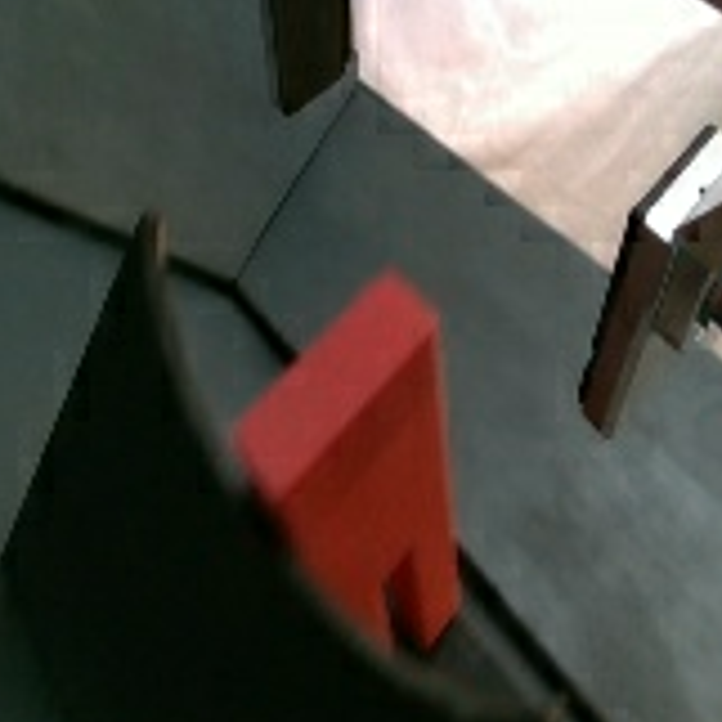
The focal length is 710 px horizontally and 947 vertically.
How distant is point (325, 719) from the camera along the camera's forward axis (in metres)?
0.12

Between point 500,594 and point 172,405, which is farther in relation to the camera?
point 500,594

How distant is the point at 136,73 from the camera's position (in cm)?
41.9

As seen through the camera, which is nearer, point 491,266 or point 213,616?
point 213,616

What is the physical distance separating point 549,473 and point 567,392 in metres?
0.05

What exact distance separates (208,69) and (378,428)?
1.244 feet

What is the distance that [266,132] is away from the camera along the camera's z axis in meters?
0.51

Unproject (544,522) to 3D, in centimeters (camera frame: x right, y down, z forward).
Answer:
(9.5, 6.2, 35.7)

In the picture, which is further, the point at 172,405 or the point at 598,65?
the point at 598,65

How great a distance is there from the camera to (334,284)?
464mm

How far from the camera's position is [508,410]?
1.310ft

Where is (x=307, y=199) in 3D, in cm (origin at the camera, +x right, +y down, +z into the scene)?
(-3.9, -8.9, 51.7)

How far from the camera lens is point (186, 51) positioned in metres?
0.45

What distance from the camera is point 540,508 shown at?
1.187 ft

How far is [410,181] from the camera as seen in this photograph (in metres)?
0.52

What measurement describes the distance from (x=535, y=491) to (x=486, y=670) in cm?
17.5
